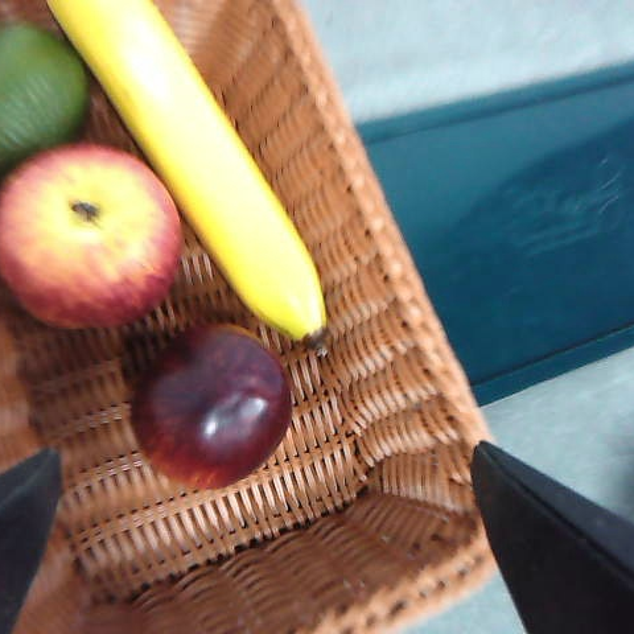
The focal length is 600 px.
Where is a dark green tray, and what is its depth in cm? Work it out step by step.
Location: (536, 197)
Endpoints: (518, 92), (579, 364)
Span in pixels = √((579 − 518)² + (364 − 92)²) = 279 px
Actual span ≈ 16.6 cm
Distance = focal length × actual span ÷ span in pixels = 600 × 16.6 ÷ 279 = 35.7 cm
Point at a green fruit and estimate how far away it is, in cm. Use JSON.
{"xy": [11, 102], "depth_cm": 23.3}
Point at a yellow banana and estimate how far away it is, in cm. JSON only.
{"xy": [143, 66], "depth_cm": 24.4}
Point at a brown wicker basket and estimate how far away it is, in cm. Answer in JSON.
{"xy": [352, 534], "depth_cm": 24.7}
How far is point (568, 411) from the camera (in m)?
0.31
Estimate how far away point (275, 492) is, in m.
0.26
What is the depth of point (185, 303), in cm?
28.1
